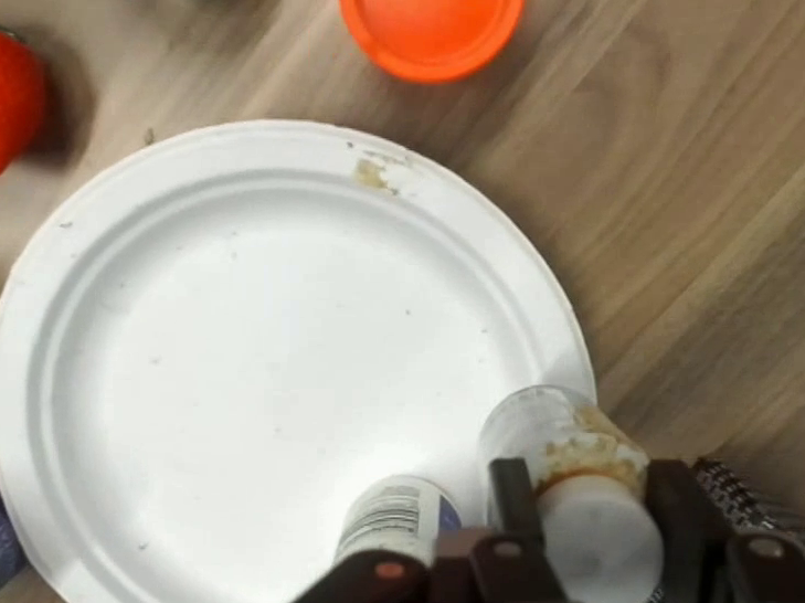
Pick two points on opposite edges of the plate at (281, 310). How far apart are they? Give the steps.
True span ≈ 20.8 cm
Edges: (6, 503), (512, 223)
Span in the image = √((512 - 6)² + (503 - 223)²) = 578 px
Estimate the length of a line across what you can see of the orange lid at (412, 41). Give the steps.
True span ≈ 4.1 cm
Edges: (357, 41), (507, 41)
Span in the image = 507 - 357 = 150 px
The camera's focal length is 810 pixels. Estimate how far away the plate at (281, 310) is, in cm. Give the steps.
Depth = focal length × true span / span in the image = 810 × 20.8 / 578 = 29.1 cm
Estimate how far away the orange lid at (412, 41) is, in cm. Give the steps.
Depth = focal length × true span / span in the image = 810 × 4.1 / 150 = 22.1 cm
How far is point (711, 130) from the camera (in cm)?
27.7
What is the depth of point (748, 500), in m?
0.260
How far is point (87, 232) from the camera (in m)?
0.268
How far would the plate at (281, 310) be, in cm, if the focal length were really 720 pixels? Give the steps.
Depth = focal length × true span / span in the image = 720 × 20.8 / 578 = 25.9 cm
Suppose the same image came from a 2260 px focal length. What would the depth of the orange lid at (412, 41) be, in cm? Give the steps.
Depth = focal length × true span / span in the image = 2260 × 4.1 / 150 = 61.8 cm
